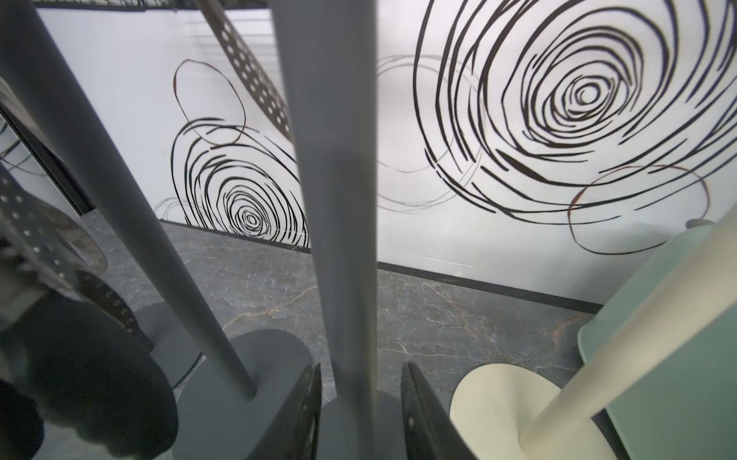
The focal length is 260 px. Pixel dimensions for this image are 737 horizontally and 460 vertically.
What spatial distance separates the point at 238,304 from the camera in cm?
36.3

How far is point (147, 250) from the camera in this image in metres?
0.146

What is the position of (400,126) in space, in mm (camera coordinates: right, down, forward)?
(50, -122, 329)

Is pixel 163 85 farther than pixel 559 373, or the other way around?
pixel 163 85

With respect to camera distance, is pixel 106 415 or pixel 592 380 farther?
pixel 592 380

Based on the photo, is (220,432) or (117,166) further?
(220,432)

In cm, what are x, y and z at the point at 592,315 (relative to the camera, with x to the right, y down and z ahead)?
(30.2, 10.6, 33.6)

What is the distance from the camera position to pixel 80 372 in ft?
0.297

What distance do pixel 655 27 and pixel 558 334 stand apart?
299mm

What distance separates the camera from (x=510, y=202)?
1.106 ft

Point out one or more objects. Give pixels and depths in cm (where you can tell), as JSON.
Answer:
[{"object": "cream rack", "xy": [498, 394], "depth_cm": 26.4}, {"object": "dark rack", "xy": [339, 159]}]

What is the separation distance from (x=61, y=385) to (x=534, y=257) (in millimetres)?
445

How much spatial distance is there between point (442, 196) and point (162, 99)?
460 mm

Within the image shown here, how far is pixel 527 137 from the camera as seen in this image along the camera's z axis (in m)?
0.293

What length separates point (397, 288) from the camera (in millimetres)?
377

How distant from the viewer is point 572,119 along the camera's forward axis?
27.2 cm

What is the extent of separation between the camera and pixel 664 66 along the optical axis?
232mm

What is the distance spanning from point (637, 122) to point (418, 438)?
1.170 ft
